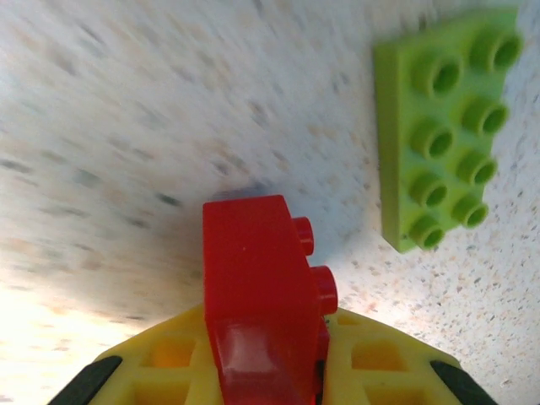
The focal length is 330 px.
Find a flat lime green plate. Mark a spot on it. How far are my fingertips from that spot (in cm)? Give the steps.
Where the fingertips would meet: pixel (274, 322), depth ≈ 9.3 cm
Flat lime green plate: pixel (439, 126), depth ≈ 7.7 cm
Ahead = object depth - fingertip depth = 7.7 - 9.3 = -1.6 cm
Right of the fingertips ≈ 3.9 cm
Down from the fingertips ≈ -5.2 cm
Distance = sqrt(ahead^2 + right^2 + down^2) = sqrt((-1.6)^2 + 3.9^2 + (-5.2)^2) = 6.7 cm
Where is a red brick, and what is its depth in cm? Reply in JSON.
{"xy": [253, 270], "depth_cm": 6.0}
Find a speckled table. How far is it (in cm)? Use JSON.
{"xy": [126, 101], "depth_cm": 6.2}
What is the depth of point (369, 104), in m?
0.08
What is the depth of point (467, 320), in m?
0.17
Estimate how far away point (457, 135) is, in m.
0.09
